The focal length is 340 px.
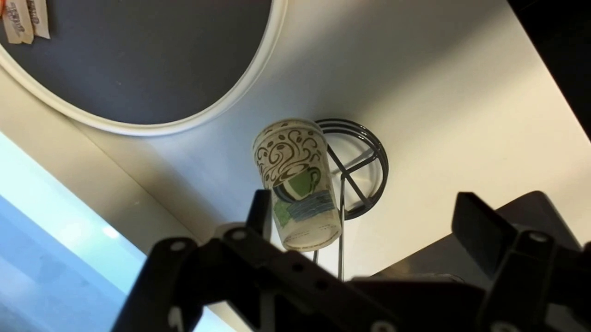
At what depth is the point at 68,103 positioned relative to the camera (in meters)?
0.51

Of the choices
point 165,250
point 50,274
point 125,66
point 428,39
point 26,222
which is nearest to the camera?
point 165,250

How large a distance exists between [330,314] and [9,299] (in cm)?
79.8

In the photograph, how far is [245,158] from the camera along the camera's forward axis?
1.771 ft

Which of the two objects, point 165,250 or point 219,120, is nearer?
point 165,250

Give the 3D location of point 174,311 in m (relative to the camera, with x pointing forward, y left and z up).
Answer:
(0.083, 0.030, -0.035)

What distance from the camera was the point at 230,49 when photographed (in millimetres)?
453

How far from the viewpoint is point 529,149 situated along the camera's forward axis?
1.574 ft

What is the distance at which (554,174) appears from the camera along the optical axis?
0.49m

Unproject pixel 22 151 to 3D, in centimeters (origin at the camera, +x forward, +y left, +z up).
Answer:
(47.3, 38.4, 2.1)

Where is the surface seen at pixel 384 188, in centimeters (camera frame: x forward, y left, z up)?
(53.1, -13.5, -3.4)

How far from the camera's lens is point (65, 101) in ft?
1.66

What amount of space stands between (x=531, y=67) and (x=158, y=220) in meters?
0.60

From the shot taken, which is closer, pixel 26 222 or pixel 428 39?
pixel 428 39

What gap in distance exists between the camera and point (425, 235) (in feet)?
1.83

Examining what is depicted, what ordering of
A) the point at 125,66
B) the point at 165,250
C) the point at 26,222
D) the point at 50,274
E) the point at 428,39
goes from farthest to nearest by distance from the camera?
the point at 50,274 → the point at 26,222 → the point at 125,66 → the point at 428,39 → the point at 165,250

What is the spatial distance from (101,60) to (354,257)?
1.643 feet

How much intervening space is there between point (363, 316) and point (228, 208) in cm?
53.3

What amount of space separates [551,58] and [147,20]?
0.54 m

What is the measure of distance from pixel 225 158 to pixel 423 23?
34.2 centimetres

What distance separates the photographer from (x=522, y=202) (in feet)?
1.68

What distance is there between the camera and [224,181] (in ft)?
1.85
